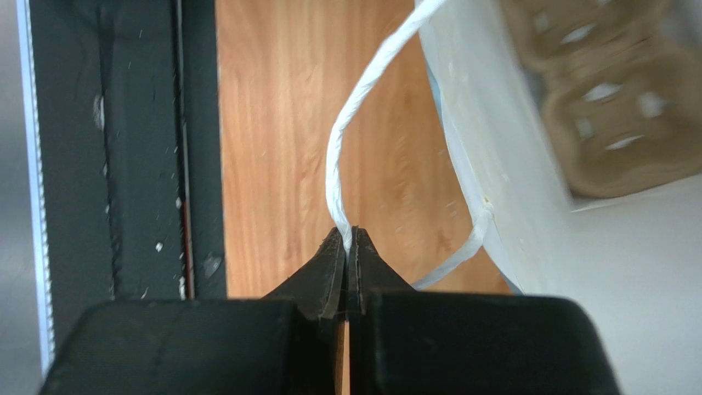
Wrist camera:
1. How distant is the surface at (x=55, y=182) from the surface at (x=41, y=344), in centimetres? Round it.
About 15 cm.
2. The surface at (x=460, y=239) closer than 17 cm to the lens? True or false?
False
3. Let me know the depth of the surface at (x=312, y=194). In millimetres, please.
The surface at (x=312, y=194) sits about 326 mm away.
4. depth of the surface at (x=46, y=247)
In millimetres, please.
The depth is 313 mm.
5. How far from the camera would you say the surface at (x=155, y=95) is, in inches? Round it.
The surface at (x=155, y=95) sits about 12 in away.
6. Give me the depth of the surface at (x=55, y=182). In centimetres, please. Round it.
It's 31 cm away.
